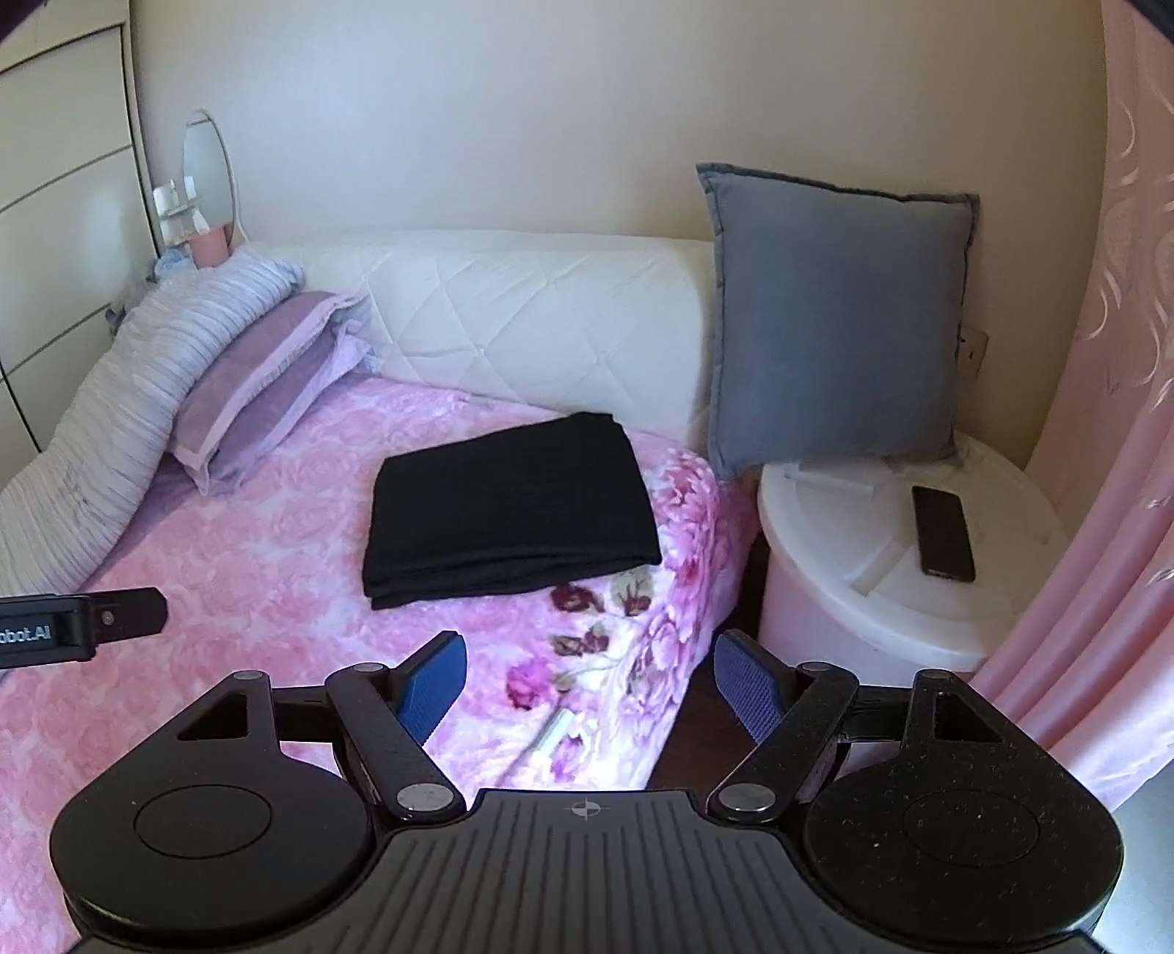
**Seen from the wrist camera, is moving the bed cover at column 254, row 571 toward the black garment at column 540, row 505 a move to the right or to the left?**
right

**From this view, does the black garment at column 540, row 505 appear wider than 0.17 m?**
yep

